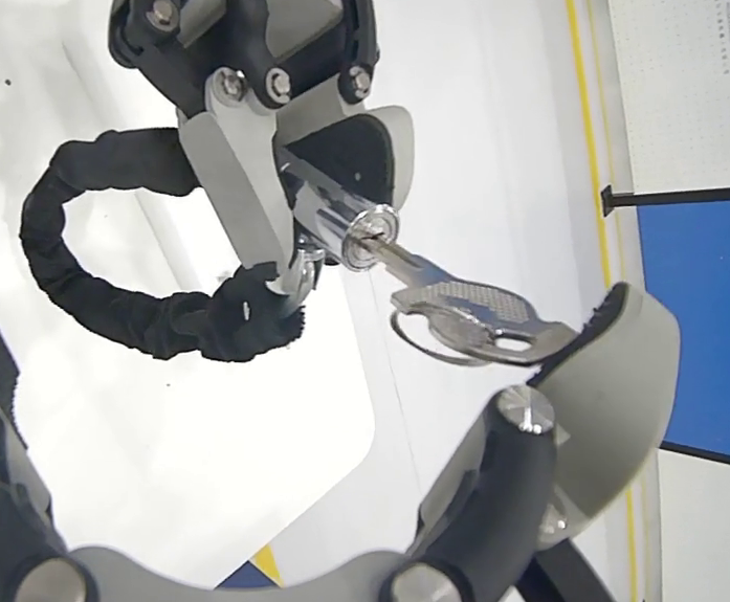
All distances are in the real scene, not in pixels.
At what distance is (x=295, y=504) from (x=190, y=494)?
0.151 metres

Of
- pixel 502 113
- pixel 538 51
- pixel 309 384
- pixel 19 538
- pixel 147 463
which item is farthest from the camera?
pixel 538 51

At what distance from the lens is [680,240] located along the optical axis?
2.748 m

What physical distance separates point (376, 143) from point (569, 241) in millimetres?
2608

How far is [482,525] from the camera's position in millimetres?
76

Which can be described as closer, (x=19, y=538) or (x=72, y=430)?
(x=19, y=538)

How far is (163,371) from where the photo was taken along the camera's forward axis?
0.467 m

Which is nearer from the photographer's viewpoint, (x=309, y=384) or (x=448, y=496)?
(x=448, y=496)

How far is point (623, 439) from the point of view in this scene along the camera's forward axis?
3.69 inches

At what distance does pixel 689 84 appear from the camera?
249.7cm

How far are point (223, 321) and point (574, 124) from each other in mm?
2746

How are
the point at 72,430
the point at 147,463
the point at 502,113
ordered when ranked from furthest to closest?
1. the point at 502,113
2. the point at 147,463
3. the point at 72,430

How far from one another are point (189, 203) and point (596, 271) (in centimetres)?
272.0

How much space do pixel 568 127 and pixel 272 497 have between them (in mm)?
2442

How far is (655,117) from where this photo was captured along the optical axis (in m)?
2.658

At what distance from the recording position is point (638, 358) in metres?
0.097

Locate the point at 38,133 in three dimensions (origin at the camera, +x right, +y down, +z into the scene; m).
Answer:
(-0.268, -0.136, 0.357)

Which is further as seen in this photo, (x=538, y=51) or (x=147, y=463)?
(x=538, y=51)

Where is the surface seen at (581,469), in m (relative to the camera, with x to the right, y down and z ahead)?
(0.036, 0.028, 0.094)

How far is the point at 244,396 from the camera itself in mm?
542

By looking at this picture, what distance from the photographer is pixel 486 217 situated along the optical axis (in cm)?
203.0

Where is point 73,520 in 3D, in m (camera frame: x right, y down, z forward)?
(-0.260, 0.200, 0.416)

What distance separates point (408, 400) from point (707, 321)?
75.92 inches
